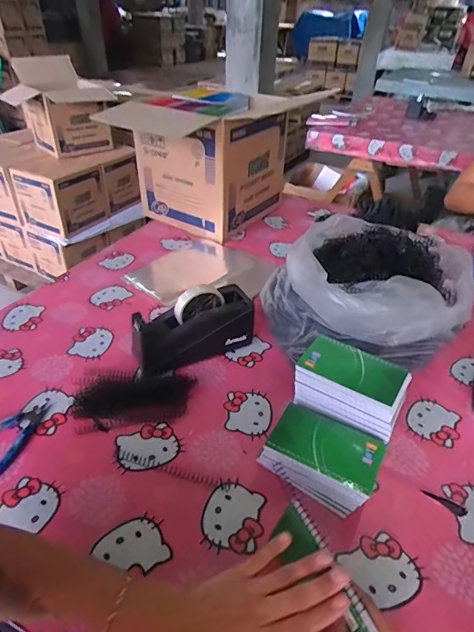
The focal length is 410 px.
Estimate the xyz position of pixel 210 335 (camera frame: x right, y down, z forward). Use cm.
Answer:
(-4.4, 3.2, 68.0)

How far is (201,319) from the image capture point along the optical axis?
672mm

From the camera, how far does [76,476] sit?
52.8 centimetres

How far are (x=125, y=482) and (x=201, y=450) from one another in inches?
4.22

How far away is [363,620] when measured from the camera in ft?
1.14

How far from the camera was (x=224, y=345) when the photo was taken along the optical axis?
71.1 centimetres

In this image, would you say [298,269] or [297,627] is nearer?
[297,627]

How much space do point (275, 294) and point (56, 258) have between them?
183.1 centimetres

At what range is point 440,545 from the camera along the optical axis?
47.0 cm

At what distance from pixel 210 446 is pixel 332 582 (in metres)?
0.25

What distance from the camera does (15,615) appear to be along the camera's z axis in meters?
0.35

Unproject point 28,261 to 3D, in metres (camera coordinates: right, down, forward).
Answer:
(-1.275, -0.337, 2.492)

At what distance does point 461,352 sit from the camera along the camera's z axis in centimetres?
74.5

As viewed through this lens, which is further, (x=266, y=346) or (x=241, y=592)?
(x=266, y=346)

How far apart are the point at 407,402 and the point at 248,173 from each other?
27.15 inches

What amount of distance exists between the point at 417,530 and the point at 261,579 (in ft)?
0.71

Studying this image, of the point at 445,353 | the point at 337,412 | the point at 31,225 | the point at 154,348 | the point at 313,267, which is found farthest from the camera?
the point at 31,225

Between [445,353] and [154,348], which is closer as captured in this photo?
[154,348]

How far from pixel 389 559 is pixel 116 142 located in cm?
254.3

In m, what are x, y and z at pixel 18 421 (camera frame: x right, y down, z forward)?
(-0.316, 0.152, 0.585)

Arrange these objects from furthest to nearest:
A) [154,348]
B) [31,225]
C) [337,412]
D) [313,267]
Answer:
1. [31,225]
2. [154,348]
3. [313,267]
4. [337,412]

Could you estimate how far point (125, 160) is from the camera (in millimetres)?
2398

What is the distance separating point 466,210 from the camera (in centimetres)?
121.3
